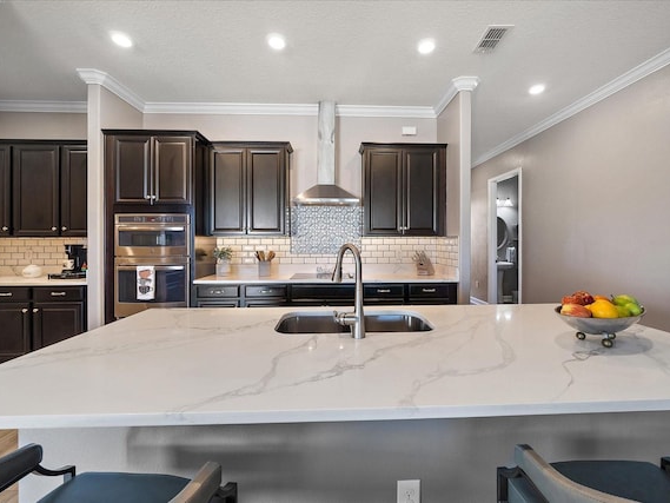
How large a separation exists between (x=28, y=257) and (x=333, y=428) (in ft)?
14.2

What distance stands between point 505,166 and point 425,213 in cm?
263

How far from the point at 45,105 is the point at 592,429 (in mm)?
5340

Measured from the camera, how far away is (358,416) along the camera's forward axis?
78 cm

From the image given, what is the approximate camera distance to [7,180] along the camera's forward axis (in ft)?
11.7

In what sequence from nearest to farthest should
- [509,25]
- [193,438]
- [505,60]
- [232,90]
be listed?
[193,438]
[509,25]
[505,60]
[232,90]

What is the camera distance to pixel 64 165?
360 centimetres

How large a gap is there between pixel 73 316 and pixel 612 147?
549cm

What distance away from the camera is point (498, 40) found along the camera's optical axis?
103 inches

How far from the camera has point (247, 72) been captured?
3.20 metres

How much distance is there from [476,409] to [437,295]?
2.68 metres

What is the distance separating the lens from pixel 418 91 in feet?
11.6

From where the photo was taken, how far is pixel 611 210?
3363 millimetres

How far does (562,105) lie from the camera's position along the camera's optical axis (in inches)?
151

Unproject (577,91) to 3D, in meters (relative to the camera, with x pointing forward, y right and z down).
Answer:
(3.47, 2.50, -1.65)

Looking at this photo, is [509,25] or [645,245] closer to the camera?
[509,25]

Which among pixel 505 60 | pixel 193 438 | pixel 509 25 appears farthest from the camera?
pixel 505 60

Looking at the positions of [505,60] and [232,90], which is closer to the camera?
[505,60]

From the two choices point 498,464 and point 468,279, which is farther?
point 468,279

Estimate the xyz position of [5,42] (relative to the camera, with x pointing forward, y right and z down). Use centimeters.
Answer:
(279, -259, -164)

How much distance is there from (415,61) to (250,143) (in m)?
1.81

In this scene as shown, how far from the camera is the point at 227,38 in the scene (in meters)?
2.68

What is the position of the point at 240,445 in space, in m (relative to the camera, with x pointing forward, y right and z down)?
(1.14, -0.31, 0.64)
